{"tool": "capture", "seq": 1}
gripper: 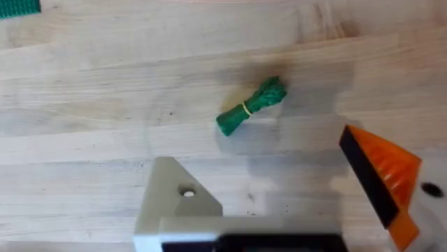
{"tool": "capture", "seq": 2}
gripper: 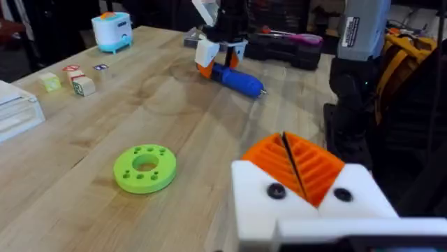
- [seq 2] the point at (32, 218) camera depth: 31.2 centimetres
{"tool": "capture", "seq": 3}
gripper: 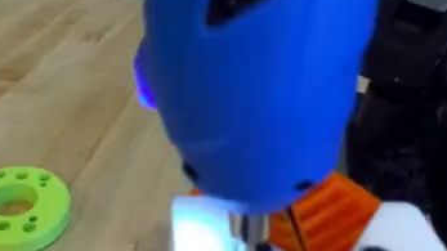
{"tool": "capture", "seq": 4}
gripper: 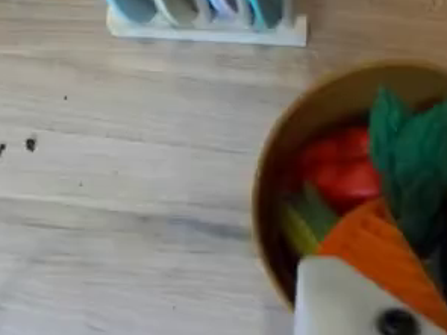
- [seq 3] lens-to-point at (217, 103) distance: 8.6 centimetres
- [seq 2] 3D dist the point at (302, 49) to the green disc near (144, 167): 58.7 centimetres
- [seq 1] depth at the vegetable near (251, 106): 32.2 centimetres
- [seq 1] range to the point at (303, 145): 33.3 centimetres
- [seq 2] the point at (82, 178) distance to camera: 36.9 centimetres
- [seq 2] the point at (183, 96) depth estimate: 58.5 centimetres
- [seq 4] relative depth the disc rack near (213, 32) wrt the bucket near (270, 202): 10.6 centimetres
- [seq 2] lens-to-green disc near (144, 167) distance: 38.7 centimetres
